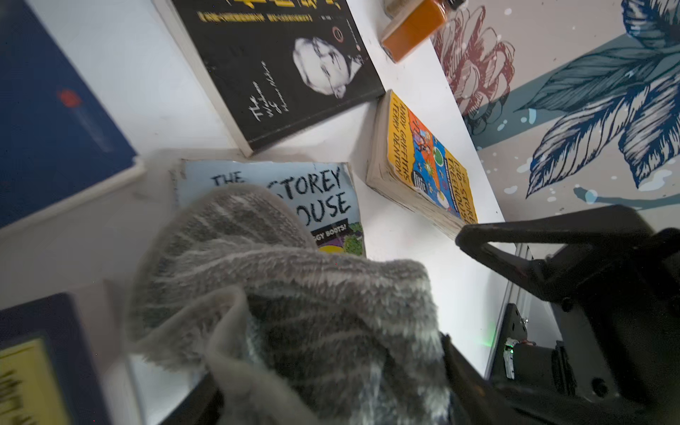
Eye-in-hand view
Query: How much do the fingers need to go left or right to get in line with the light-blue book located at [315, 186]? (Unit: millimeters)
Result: 19 millimeters left
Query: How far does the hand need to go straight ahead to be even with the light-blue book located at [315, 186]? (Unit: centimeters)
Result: 11.4 centimeters
